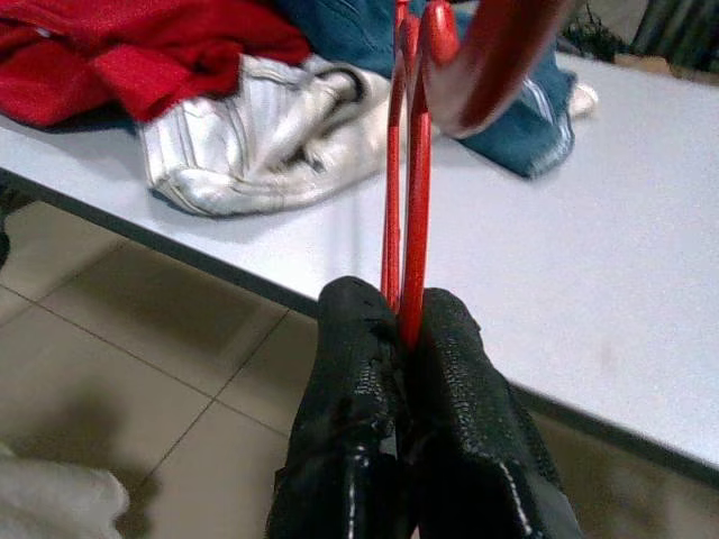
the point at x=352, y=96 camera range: 34.3 centimetres
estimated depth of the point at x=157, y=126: 32.5 centimetres
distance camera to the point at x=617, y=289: 31.0 centimetres
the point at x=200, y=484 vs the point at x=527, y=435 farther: the point at x=200, y=484
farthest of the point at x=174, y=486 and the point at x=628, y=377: the point at x=174, y=486
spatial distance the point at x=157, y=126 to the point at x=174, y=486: 74.1 centimetres
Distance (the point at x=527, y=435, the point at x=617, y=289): 29.4 centimetres
